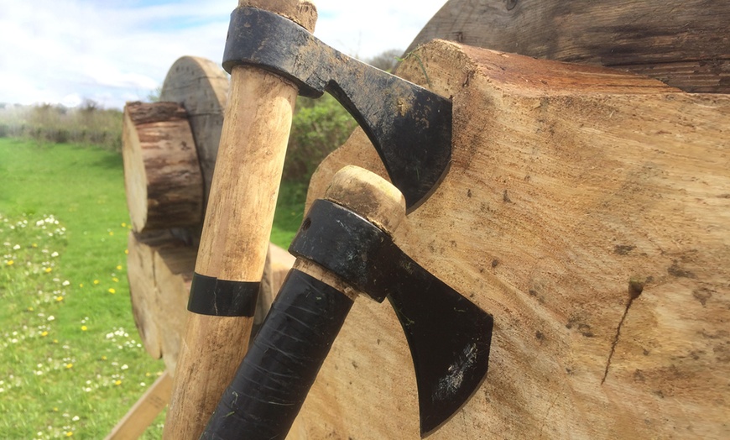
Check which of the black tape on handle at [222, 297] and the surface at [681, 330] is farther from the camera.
black tape on handle at [222, 297]

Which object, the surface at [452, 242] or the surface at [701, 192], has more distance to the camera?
surface at [452, 242]

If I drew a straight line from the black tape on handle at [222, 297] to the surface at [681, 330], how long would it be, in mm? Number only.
231

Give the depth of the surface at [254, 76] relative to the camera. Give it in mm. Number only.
379

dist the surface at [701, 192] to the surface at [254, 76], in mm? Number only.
229

